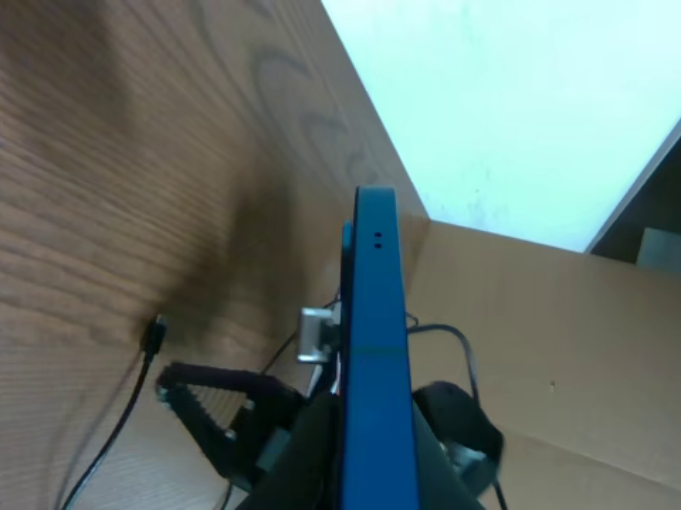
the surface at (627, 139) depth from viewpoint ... 52.1 centimeters
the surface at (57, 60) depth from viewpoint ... 24.5 centimeters
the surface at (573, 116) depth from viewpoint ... 51.4 centimeters
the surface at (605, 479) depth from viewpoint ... 84.4 centimeters
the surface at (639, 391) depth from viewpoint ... 85.2 centimeters
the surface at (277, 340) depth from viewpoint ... 54.8 centimeters
